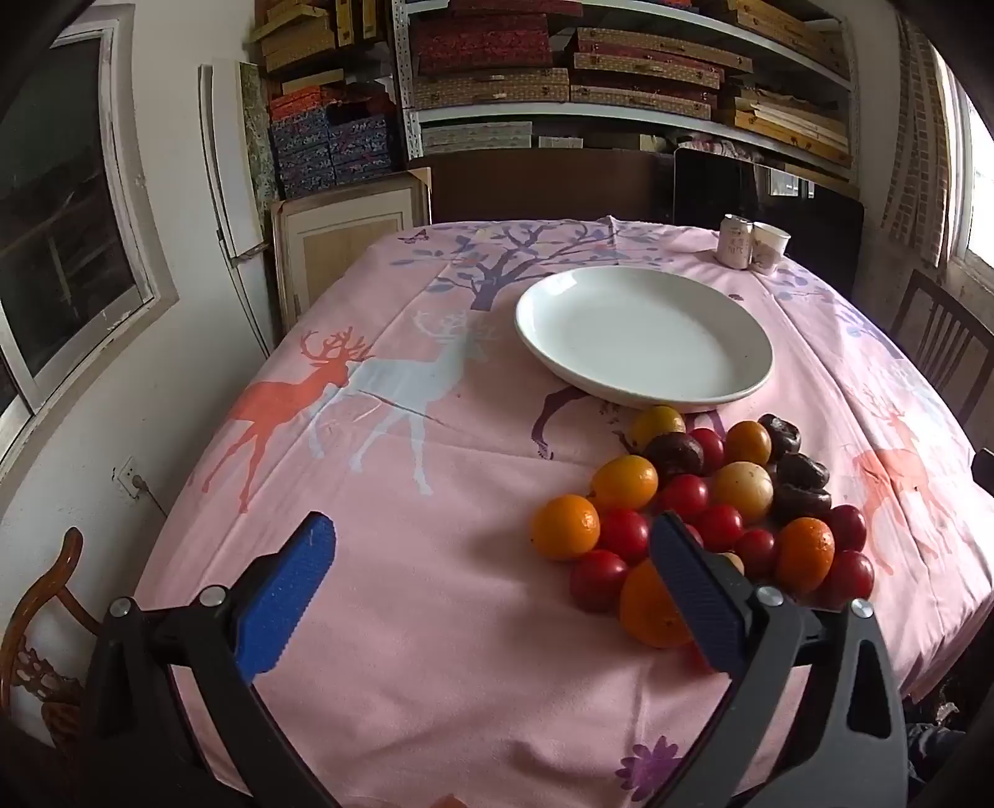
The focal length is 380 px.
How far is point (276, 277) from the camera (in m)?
1.319
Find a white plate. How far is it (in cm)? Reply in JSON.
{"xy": [637, 337], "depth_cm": 36.3}
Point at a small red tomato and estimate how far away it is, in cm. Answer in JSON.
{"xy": [598, 573], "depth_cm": 16.9}
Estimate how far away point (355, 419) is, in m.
0.294
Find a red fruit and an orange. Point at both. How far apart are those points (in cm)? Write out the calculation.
Red fruit: pixel (719, 526), depth ≈ 18.1 cm
Orange: pixel (567, 523), depth ≈ 18.7 cm
Gap across the image ≈ 9.1 cm
Depth gap = 18.7 − 18.1 = 0.6 cm
Distance = √(gap across the image² + depth gap²) = √(9.1² + 0.6²) = 9.1 cm
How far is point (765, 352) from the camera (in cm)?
29.2
